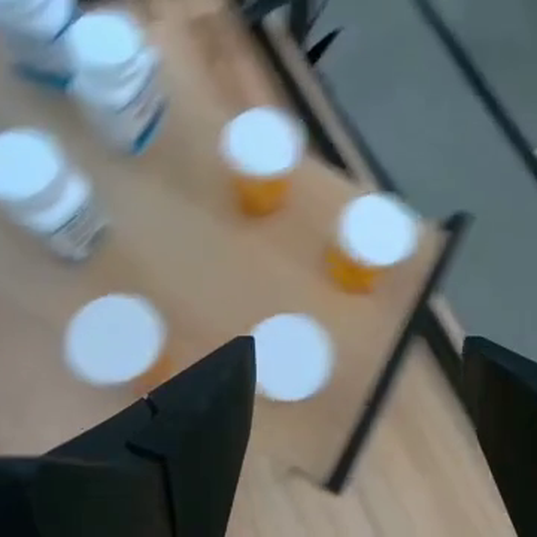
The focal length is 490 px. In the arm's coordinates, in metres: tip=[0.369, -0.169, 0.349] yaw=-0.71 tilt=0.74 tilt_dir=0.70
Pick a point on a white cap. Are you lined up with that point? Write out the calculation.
White cap: pixel (115, 337)
Going straight down, the gripper lands at: (288, 420)
Gap right in the image: about -0.091 m
Gap up in the image: about 0.032 m
Image right, in the arm's axes = (cos(yaw), sin(yaw)) = (cos(-0.71), sin(-0.71)) = (0.758, -0.652)
Image up, in the arm's axes = (-sin(yaw), cos(yaw)) = (0.652, 0.758)
Move = gap right * image right + gap up * image up = -0.091 * (0.758, -0.652) + 0.032 * (0.652, 0.758) = (-0.048, 0.084) m
New position = tip + move = (0.369, -0.169) + (-0.048, 0.084) = (0.321, -0.085) m
Length of the move = sqrt((-0.048)^2 + 0.084^2) = 0.097 m
Lined up (within 0.02 m)? 0.097 >= 0.02, so no
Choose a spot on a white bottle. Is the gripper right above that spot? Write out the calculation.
White bottle: pixel (29, 179)
Going straight down, the gripper lands at: (288, 420)
Gap right in the image: about -0.139 m
Gap up in the image: about 0.106 m
Image right, in the arm's axes = (cos(yaw), sin(yaw)) = (cos(-0.71), sin(-0.71)) = (0.758, -0.652)
Image up, in the arm's axes = (-sin(yaw), cos(yaw)) = (0.652, 0.758)
Move = gap right * image right + gap up * image up = -0.139 * (0.758, -0.652) + 0.106 * (0.652, 0.758) = (-0.036, 0.171) m
New position = tip + move = (0.369, -0.169) + (-0.036, 0.171) = (0.333, 0.002) m
Length of the move = sqrt((-0.036)^2 + 0.171^2) = 0.175 m
Lined up (within 0.02 m)? 0.175 >= 0.02, so no
